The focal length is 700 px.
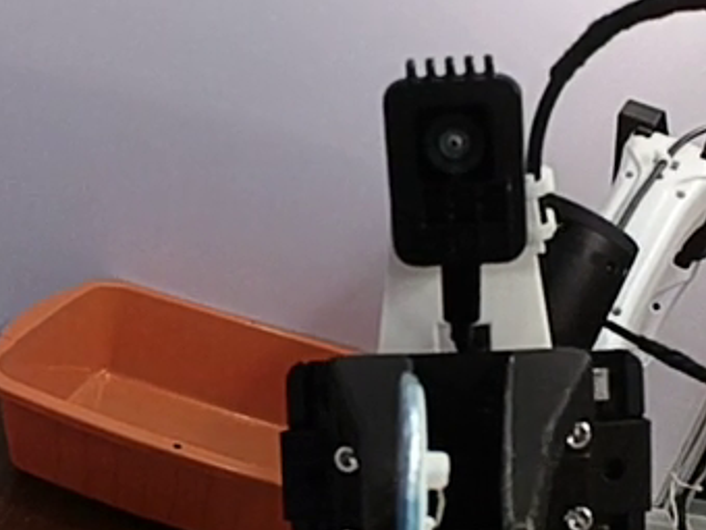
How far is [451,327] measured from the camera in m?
0.200

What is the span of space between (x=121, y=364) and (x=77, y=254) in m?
0.134

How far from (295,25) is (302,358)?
1.144 ft

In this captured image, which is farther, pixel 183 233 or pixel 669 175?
pixel 183 233

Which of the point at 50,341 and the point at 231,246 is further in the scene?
the point at 231,246

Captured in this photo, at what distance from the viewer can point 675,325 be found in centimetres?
73.4

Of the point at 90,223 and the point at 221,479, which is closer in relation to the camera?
the point at 221,479

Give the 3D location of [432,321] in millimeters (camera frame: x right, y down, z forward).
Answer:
(23, 16, 204)

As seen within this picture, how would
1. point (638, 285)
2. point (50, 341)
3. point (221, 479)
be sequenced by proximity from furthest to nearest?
point (50, 341) > point (221, 479) > point (638, 285)

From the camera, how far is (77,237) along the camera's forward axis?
2.479 feet

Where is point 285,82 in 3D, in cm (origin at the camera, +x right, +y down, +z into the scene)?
(-7.0, -18.7, 69.9)

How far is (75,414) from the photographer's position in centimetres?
49.0

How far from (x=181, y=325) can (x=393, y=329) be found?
574 mm

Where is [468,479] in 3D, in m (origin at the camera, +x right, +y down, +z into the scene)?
(0.030, 0.057, 0.178)

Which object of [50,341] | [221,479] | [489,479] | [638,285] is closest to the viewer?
[489,479]

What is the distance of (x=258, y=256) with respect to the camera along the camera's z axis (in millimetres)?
750

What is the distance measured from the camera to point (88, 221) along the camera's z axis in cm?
75.0

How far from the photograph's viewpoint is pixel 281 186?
72.8 centimetres

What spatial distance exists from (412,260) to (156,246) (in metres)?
0.616

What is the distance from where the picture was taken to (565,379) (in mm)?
154

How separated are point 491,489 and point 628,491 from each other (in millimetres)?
38

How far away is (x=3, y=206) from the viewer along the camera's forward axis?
75.0cm

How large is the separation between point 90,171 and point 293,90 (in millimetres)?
245
